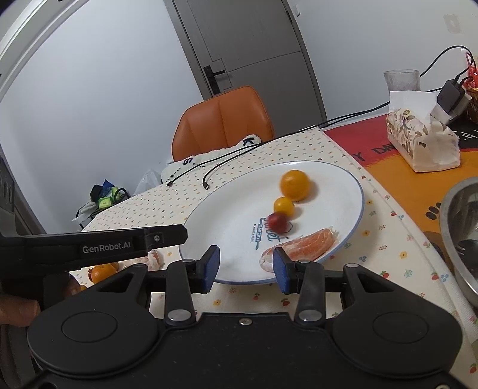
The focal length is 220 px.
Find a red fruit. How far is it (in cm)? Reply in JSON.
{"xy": [277, 223], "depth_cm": 23.6}
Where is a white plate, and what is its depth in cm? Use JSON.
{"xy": [228, 217], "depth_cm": 30.0}
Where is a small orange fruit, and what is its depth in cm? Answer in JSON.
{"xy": [100, 272], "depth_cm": 25.2}
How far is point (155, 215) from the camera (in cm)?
42.4
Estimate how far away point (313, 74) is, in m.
1.503
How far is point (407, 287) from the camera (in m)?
0.133
